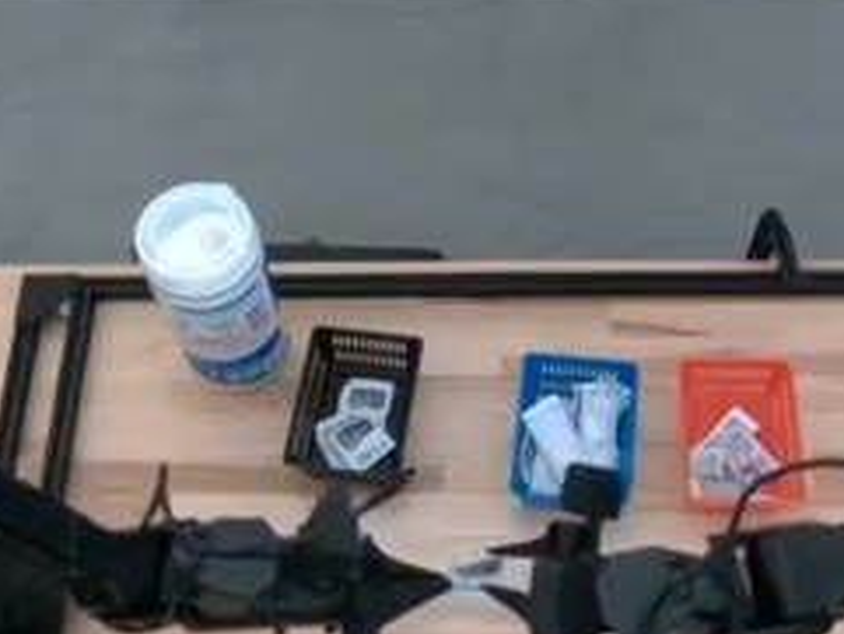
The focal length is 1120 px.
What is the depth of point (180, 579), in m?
0.767
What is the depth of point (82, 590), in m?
0.817
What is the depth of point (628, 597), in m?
0.734
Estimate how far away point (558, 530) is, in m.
0.857
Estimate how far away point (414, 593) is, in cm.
87.1
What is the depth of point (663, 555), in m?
0.733
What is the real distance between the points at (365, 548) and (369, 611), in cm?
6.2
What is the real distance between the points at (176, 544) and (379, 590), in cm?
15.8
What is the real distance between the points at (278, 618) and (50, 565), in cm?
16.9
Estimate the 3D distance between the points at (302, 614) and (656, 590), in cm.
28.1
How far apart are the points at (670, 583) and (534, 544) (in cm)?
17.1
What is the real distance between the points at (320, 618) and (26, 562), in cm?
21.5
